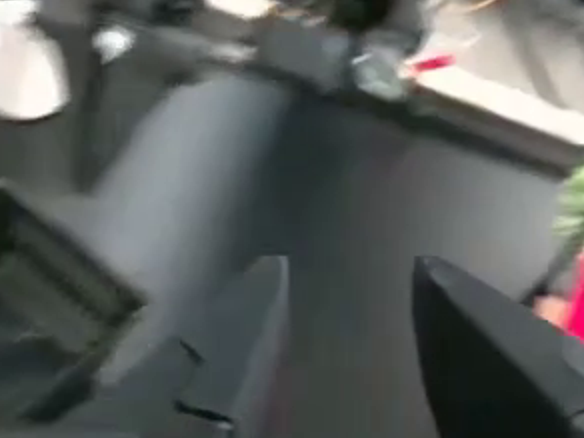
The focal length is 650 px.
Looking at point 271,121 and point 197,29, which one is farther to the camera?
point 271,121

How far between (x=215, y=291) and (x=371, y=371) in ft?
0.35

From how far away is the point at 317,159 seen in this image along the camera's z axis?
57.8 cm

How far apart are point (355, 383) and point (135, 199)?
0.633ft

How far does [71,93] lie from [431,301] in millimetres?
232

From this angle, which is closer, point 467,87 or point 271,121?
point 271,121

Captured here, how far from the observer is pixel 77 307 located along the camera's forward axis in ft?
1.19

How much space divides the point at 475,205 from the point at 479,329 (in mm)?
549

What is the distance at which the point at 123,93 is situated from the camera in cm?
28.7

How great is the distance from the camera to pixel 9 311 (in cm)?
34.9

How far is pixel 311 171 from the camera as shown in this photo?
556 millimetres

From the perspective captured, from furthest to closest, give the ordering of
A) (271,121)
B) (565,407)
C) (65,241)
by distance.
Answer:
(271,121), (65,241), (565,407)

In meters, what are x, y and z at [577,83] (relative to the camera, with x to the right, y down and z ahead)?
(1.531, -0.731, 3.420)

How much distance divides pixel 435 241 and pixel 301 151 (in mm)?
141

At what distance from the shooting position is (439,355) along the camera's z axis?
3.68 inches

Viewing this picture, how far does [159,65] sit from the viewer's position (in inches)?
11.13

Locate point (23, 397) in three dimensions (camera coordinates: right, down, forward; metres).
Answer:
(-0.127, 0.084, 0.315)

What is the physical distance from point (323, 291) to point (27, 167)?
0.22m

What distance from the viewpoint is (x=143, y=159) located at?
49.3 cm

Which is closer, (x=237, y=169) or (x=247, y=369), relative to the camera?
(x=247, y=369)

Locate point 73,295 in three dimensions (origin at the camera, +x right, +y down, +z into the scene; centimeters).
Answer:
(-12.0, 4.1, 36.3)

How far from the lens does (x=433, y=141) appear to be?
2.240ft

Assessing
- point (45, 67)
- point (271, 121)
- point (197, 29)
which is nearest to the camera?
point (197, 29)
